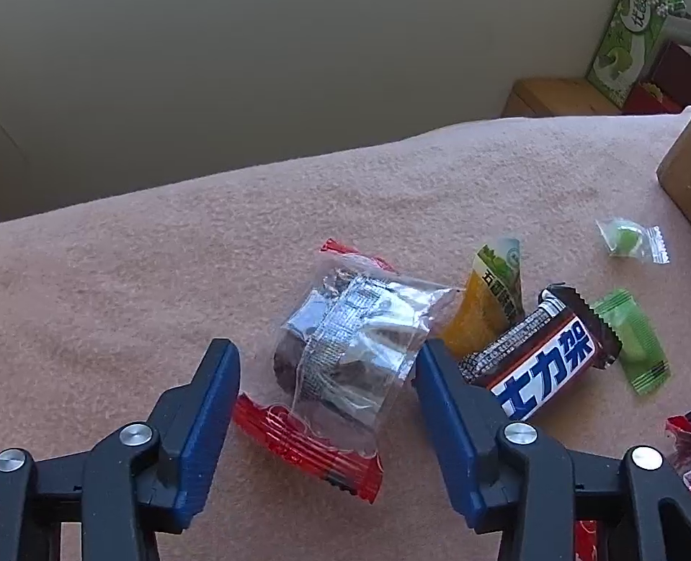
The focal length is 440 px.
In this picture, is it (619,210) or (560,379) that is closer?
(560,379)

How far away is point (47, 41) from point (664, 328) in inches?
24.77

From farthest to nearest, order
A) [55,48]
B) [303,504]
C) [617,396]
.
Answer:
1. [55,48]
2. [617,396]
3. [303,504]

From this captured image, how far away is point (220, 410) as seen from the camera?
0.10 meters

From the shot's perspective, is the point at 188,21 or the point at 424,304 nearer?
the point at 424,304

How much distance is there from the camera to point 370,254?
0.568 feet

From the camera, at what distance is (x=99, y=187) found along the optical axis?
59.9 cm

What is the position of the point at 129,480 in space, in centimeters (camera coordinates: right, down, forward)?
(-3.7, 3.6, 6.5)

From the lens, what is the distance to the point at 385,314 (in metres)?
0.12

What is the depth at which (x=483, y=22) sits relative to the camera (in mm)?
608

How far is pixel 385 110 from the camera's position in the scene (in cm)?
69.9

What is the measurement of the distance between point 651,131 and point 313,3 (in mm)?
438

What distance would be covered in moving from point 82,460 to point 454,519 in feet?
0.35

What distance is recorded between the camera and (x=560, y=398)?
0.15 meters

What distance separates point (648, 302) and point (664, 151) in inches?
5.58

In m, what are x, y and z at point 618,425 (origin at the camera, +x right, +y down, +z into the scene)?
(0.105, 0.059, 0.142)

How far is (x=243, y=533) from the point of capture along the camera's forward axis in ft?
0.37

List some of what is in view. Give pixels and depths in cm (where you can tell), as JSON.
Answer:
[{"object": "clear-wrapped snack", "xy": [348, 344]}, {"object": "blanket", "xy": [49, 319], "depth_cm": 14.0}]
